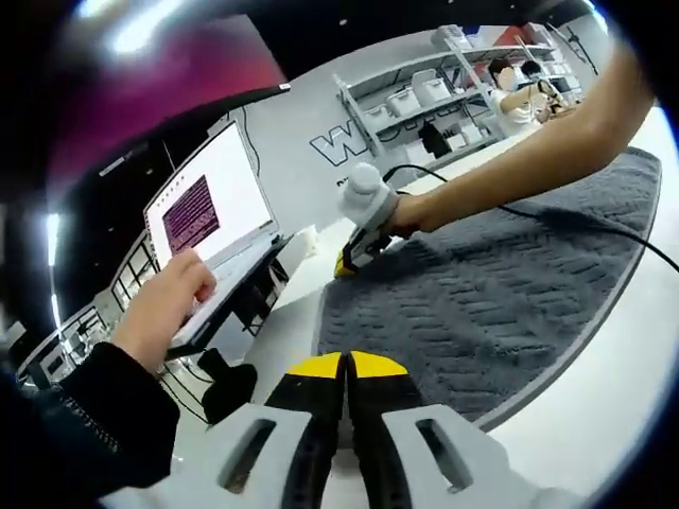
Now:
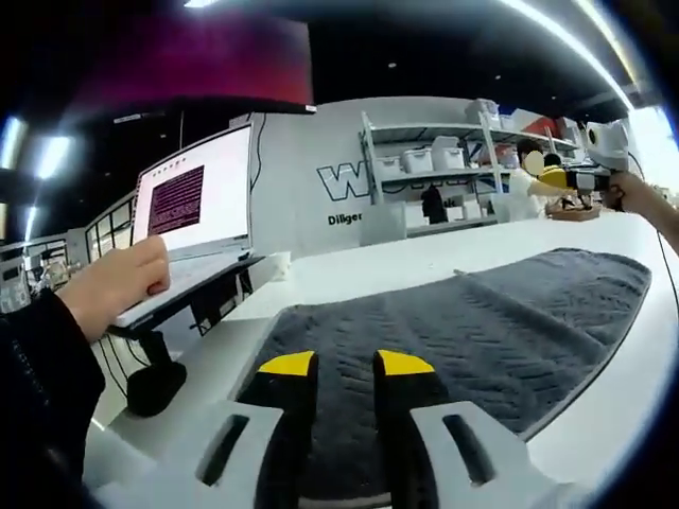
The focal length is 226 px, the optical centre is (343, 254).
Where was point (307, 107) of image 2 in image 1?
[281, 86]
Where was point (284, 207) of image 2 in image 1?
[291, 188]
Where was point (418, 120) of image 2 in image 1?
[389, 64]
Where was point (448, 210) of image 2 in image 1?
[449, 140]
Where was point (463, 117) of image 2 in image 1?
[431, 48]
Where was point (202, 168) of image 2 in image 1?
[203, 177]
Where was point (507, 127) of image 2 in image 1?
[478, 46]
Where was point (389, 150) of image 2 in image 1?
[373, 100]
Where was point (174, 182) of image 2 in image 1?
[181, 202]
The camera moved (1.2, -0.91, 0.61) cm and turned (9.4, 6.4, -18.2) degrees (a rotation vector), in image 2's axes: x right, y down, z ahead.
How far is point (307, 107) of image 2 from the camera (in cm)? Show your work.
Match in image 1: (281, 86)
Lens distortion: too large to triangulate
Depth by eye ≈ 43.7 cm
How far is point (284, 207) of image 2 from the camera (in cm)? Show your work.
Match in image 1: (291, 188)
Lens distortion: small
Corrected for the turn = (291, 188) rotated by (-9.4, -6.4, 18.2) degrees = (284, 208)
Parallax in y = 208 − 207 = 1 px, too small to triangulate
Depth by eye ≈ 261.7 cm
